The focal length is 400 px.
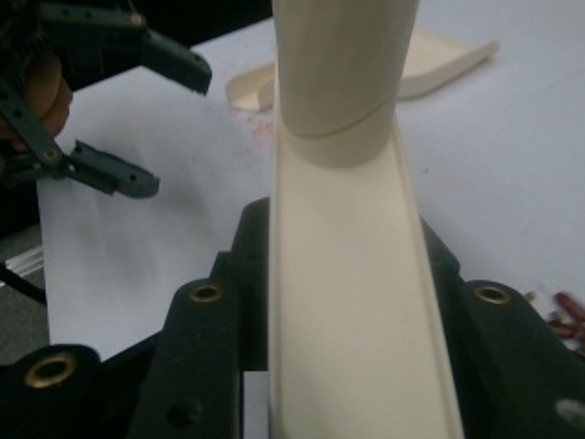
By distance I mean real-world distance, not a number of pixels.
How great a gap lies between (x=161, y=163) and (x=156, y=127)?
0.051 metres

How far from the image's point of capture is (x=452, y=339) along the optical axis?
7.3 centimetres

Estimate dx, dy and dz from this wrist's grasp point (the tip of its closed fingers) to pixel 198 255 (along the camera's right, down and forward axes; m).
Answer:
(-0.061, 0.013, 0.106)

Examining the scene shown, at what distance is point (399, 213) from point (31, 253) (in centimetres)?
139.1

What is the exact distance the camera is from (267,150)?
0.271 m

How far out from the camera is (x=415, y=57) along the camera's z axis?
1.046ft

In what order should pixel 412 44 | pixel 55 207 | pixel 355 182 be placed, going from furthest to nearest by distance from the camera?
pixel 412 44 > pixel 55 207 > pixel 355 182

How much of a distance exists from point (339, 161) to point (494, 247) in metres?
0.132

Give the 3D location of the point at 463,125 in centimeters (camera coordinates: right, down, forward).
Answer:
(11.1, -6.1, 25.6)

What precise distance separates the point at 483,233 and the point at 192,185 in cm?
17.4

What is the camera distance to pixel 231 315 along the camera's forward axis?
0.220 feet

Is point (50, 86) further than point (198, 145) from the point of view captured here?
No

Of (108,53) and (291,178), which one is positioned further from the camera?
(108,53)

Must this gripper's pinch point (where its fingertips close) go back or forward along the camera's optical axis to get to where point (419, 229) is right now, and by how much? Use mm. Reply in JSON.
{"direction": "back", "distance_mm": 29}

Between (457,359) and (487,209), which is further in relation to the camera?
(487,209)

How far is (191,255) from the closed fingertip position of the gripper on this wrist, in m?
0.126

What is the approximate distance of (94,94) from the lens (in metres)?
0.370

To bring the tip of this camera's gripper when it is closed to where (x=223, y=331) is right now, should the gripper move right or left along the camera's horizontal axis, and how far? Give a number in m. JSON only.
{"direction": "left", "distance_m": 0.020}

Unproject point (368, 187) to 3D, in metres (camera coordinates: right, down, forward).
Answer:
(0.017, -0.007, 0.091)

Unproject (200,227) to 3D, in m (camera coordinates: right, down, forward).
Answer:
(-0.054, 0.005, 0.232)

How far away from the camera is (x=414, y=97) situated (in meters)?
0.285

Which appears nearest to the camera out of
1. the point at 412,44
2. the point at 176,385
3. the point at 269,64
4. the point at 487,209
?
the point at 176,385

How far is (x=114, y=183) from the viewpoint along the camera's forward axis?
187 mm

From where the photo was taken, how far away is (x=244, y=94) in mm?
308

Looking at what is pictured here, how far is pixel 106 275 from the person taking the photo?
219 mm

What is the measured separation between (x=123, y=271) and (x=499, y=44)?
0.325 meters

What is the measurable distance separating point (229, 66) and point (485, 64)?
0.708 ft
